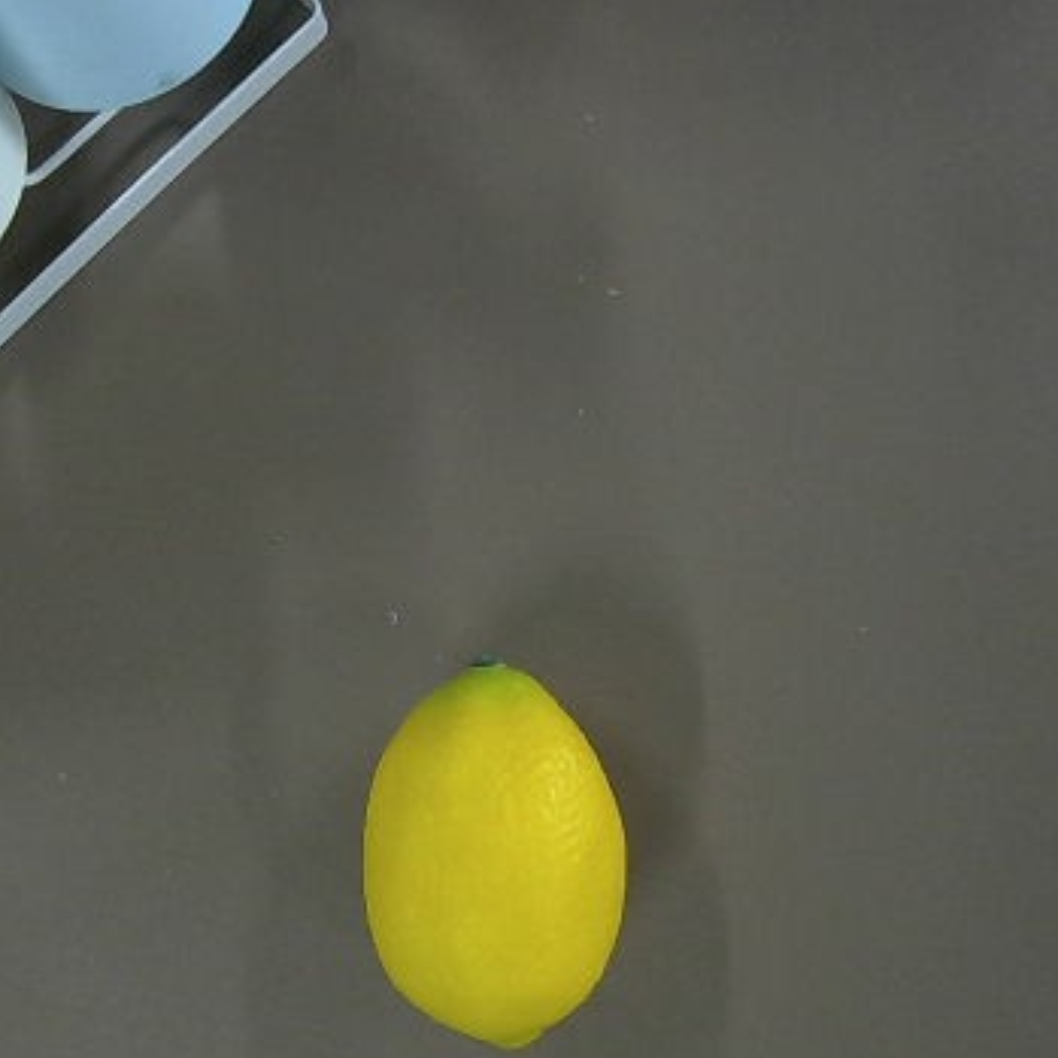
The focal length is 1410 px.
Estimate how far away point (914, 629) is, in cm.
38.5
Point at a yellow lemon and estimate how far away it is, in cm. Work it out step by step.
Pixel: (498, 862)
Endpoints: (494, 665), (494, 1044)
Apparent span = 1044 - 665 = 379 px
Actual span ≈ 8.9 cm
Distance from the camera = focal length · actual span / apparent span = 1410 · 8.9 / 379 = 33.1 cm
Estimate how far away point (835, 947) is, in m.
0.37
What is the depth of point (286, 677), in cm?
39.6
